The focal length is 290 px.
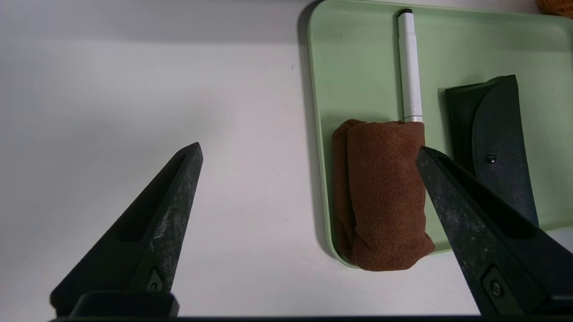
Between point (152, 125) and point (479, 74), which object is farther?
point (479, 74)

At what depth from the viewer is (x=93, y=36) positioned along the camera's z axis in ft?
0.788

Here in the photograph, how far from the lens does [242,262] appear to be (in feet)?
0.849

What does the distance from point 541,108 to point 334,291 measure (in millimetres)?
350

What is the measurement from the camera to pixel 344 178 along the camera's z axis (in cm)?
26.5

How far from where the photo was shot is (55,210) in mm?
225

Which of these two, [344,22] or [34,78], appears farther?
[344,22]

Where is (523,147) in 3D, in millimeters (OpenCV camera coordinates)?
(252, -16, 303)

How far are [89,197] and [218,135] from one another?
11.5 cm

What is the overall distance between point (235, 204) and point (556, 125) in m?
0.419

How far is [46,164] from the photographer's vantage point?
225 mm

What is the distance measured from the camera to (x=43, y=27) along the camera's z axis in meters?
0.231

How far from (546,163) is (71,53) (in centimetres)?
52.8

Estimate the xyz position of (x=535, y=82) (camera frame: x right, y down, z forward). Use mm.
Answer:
(318, -103, 365)

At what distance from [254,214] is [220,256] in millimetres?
47

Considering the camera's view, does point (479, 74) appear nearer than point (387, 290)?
No

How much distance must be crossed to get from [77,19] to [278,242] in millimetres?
258

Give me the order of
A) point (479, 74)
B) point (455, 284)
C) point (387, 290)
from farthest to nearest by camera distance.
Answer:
point (479, 74) → point (455, 284) → point (387, 290)

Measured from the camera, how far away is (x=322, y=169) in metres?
0.273

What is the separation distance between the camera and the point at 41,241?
0.725 ft

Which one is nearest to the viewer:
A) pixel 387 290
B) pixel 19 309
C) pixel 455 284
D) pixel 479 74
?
pixel 19 309

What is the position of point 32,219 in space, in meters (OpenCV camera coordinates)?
(-0.196, 0.044, 0.220)

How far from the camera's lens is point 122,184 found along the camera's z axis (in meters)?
0.238
